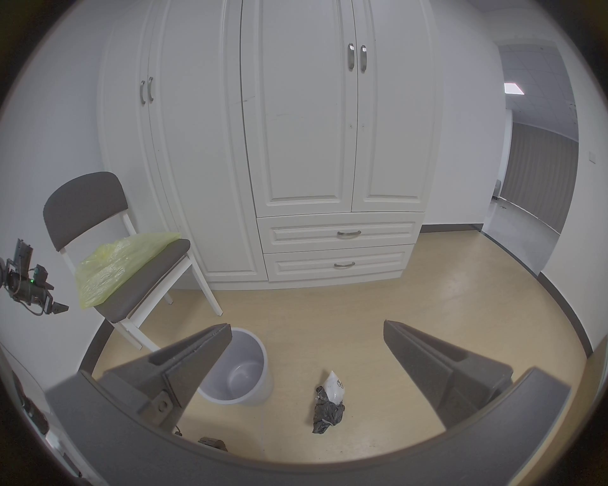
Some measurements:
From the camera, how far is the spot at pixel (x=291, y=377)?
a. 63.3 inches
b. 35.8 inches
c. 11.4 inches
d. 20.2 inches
d
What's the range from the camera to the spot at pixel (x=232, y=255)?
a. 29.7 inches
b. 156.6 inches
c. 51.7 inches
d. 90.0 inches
a
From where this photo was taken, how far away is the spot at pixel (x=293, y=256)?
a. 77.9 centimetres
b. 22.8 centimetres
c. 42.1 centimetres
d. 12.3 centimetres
a
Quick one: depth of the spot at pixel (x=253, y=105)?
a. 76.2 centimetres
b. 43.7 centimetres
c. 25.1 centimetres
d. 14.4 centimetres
b
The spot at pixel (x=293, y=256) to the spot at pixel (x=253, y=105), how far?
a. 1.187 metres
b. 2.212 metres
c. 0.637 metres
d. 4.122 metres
c
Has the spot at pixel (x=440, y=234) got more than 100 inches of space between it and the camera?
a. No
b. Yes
a
